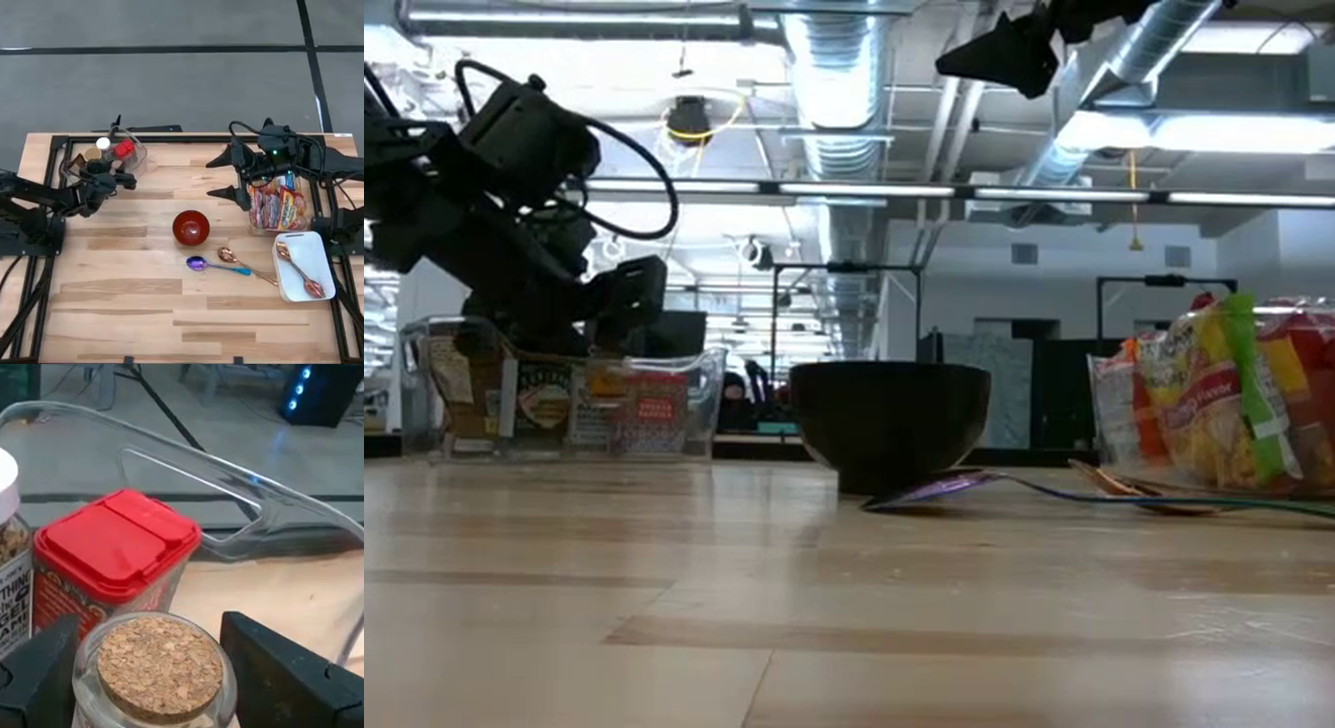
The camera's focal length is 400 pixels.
Estimate the true distance between point (359, 507) and point (305, 561). Give it in inches. Format: JSON
Answer:
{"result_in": 99.5}
Tell me how far it is between point (104, 364) and the red-lidded shaker at (110, 559). Give it in inches. Format: JSON
Answer:
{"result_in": 125.5}
Checking: how far is the red-lidded shaker at (110, 559) from my camera right now? Give it in inches. Format: JSON
Answer:
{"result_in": 6.0}
Depth check: which is nearer the camera, point (359, 507) or point (55, 625)? Format: JSON
Answer:
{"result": "point (55, 625)"}
Point (210, 604) is less than 27 inches from camera, true? Format: JSON
Answer:
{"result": true}
Pick the nearer of point (305, 561) and point (83, 542). Format: JSON
Answer:
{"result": "point (83, 542)"}
Distance from camera to point (82, 377): does it exceed 80 inches? Format: JSON
Answer:
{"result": true}
Is it more than 49 inches from the camera to point (104, 364)? Format: JSON
Answer:
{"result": true}
